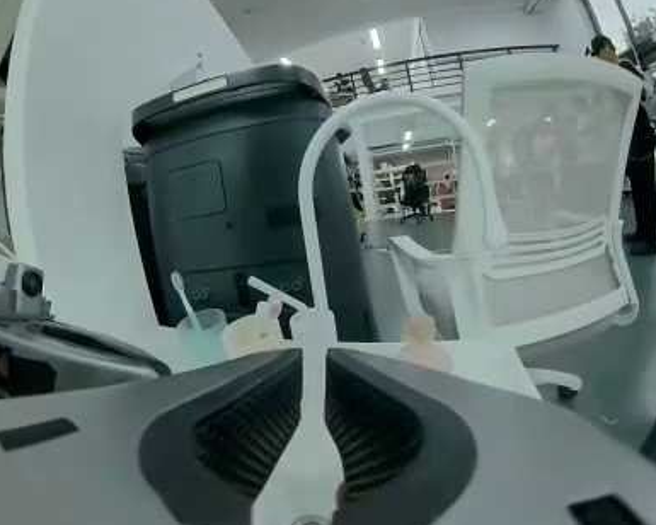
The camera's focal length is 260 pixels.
Depth reading at the surface at x=191, y=26 in metres?
Approximately 1.588 m.
If I'm looking through this camera, how far away is the surface at x=86, y=161 in metres?
I'd estimate 0.397 m.
how much further is the surface at x=316, y=355 than the surface at x=384, y=384 from the cam
[metres]
The surface at x=316, y=355 sits 0.231 m further back.
What's the distance to the surface at x=464, y=152 from the camera position in metres?
The depth is 0.366 m.
Where along the depth axis is the surface at x=397, y=29, counting from the camera in metres?
About 4.277 m.
How much distance separates the camera from the surface at x=365, y=75 in metres?
Roughly 4.891 m from the viewpoint.
